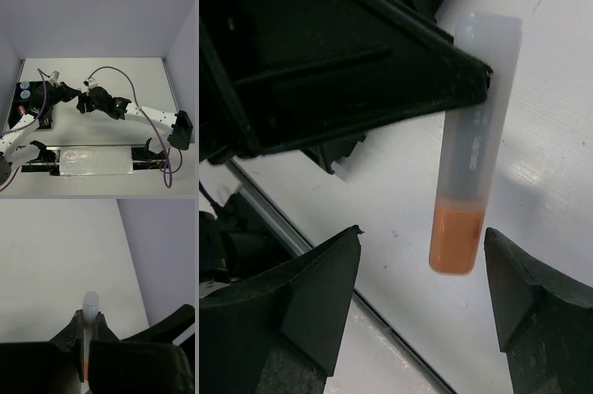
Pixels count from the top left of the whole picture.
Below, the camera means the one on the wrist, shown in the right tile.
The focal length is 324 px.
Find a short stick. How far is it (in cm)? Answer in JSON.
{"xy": [471, 148], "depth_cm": 12.5}
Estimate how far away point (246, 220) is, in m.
0.451
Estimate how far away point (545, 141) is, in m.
0.327
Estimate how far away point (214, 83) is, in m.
0.094
